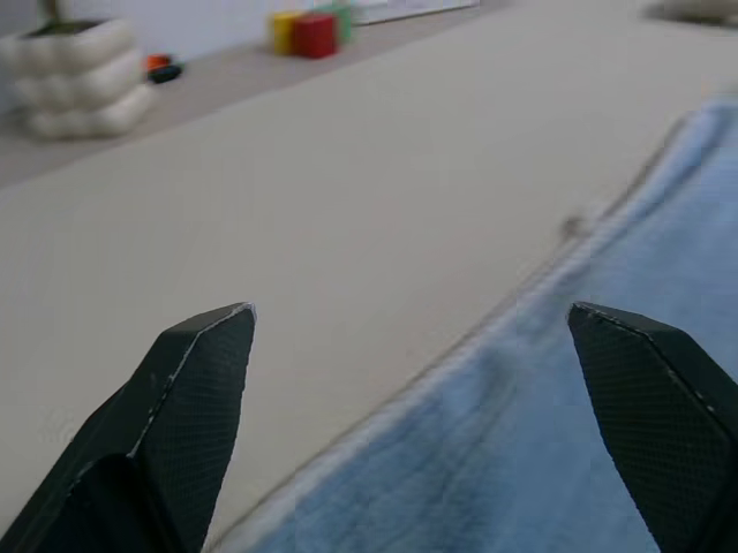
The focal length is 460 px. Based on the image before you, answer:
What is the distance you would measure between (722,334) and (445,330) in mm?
102

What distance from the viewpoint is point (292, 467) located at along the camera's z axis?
0.147m

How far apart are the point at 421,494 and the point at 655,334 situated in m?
0.083

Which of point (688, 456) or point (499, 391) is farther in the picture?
point (499, 391)

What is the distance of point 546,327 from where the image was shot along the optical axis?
0.557 ft

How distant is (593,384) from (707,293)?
0.417 ft

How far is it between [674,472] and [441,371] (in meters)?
0.105

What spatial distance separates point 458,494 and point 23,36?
0.473 meters

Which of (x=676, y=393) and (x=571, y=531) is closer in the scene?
(x=676, y=393)

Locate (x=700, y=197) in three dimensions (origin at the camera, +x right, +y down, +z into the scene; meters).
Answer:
(0.170, -0.041, 0.226)

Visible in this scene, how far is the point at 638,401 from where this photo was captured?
0.248ft

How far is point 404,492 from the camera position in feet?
0.429

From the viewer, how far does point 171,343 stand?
73 mm

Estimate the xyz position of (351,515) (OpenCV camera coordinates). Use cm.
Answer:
(-0.4, 6.9, 13.0)

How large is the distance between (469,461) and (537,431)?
0.024 meters

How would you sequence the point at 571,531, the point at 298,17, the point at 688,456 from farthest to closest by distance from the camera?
the point at 298,17
the point at 571,531
the point at 688,456

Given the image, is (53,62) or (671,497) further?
(53,62)

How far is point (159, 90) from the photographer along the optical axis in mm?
492

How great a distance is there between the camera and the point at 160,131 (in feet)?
1.305

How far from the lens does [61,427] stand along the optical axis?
0.553ft

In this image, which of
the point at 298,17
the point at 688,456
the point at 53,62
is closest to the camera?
the point at 688,456

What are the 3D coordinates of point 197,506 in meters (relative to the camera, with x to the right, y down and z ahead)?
(-0.026, 0.036, 0.070)

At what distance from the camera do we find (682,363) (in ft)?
0.222
